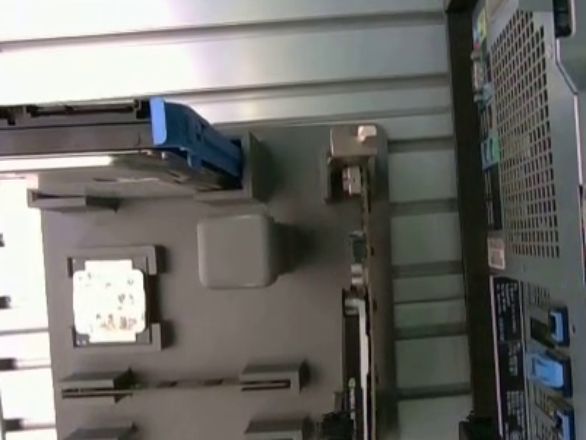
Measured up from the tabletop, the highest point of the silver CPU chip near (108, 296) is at 1.7 cm.
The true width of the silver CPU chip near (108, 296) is 4.4 cm.
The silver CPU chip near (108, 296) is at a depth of 34.9 cm.
